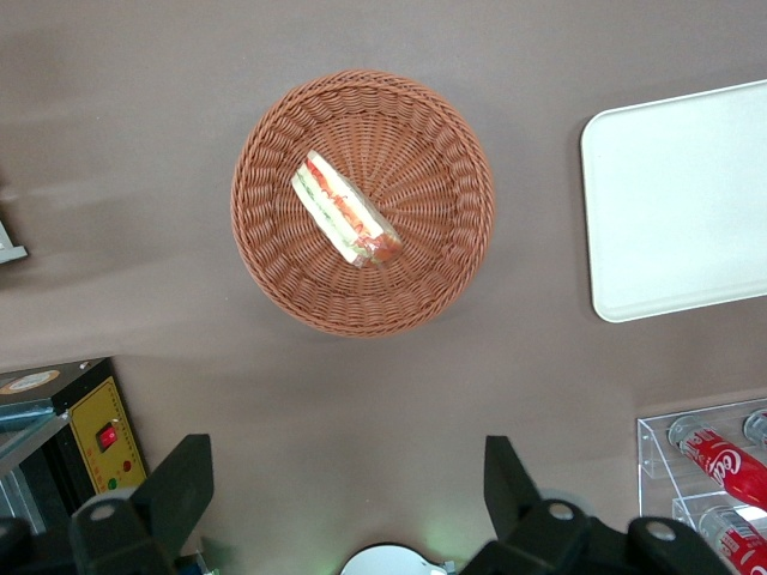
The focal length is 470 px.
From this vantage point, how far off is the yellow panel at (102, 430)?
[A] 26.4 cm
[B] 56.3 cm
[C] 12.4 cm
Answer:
B
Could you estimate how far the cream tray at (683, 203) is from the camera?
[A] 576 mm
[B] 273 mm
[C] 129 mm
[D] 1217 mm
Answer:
A
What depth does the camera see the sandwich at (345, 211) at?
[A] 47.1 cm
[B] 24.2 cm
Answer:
A
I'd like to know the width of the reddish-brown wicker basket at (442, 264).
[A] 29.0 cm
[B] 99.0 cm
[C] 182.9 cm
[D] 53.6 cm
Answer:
A
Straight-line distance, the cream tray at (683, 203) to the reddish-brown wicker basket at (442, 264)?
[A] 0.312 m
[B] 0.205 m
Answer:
A
